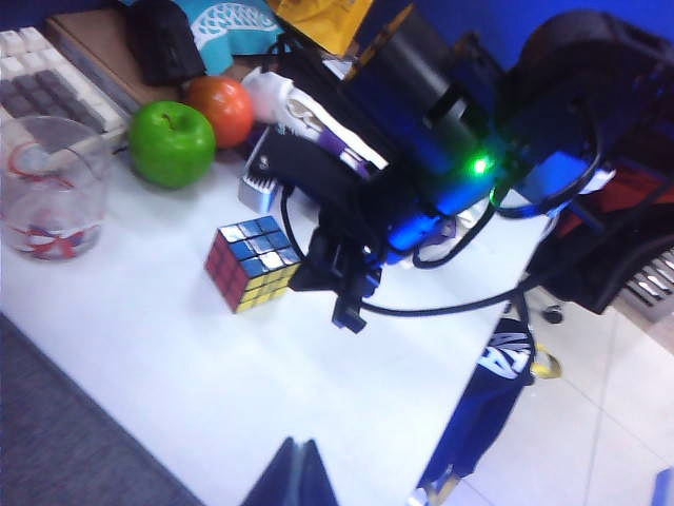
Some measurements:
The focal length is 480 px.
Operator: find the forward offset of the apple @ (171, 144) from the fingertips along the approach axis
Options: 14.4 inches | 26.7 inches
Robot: 14.4 inches
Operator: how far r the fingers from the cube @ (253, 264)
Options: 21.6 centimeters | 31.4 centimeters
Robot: 31.4 centimeters
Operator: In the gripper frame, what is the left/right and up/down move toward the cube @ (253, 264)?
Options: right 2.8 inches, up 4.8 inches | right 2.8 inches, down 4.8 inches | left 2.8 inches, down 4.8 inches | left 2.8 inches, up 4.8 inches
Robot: left 2.8 inches, down 4.8 inches
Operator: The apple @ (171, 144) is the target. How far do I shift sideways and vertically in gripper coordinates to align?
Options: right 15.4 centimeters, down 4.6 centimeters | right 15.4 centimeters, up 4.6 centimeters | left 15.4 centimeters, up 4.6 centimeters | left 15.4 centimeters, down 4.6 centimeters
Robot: left 15.4 centimeters, down 4.6 centimeters
